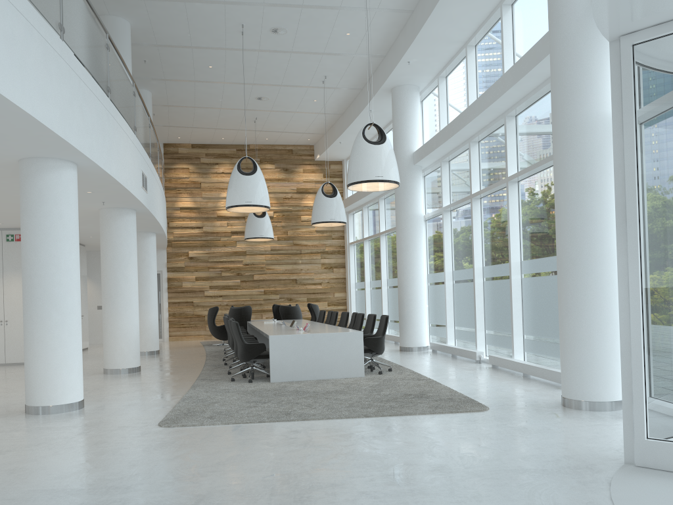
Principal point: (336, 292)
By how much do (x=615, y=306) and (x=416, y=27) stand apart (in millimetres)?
7150

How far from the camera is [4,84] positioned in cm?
498

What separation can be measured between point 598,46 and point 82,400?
7.29 meters

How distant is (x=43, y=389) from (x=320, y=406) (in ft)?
11.0

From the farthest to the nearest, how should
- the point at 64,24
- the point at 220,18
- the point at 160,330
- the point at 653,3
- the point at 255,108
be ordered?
the point at 160,330 → the point at 255,108 → the point at 220,18 → the point at 64,24 → the point at 653,3

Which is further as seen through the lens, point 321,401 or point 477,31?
point 477,31

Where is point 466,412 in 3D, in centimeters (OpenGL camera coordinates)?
(142, -130, -633)

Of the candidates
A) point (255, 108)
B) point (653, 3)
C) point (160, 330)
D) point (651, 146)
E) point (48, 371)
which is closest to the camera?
point (653, 3)

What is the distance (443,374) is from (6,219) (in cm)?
922

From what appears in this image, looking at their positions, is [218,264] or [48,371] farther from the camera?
[218,264]

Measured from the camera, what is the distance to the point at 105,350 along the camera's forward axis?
35.7ft

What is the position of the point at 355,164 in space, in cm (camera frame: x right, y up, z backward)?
(31, 205, -929)

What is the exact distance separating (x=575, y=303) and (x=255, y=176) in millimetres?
6900

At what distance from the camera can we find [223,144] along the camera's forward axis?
65.9ft

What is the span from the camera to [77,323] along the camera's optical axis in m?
7.29

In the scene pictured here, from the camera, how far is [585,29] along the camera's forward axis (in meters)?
6.21

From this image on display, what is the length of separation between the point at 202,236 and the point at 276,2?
10.4 metres

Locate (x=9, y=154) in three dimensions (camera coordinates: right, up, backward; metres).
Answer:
(-3.84, 1.63, -6.85)

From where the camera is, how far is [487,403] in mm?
6822

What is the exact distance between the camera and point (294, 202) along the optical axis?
20.4 meters

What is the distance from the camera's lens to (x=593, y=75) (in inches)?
244

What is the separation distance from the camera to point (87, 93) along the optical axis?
717cm

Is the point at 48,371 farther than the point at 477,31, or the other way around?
the point at 477,31
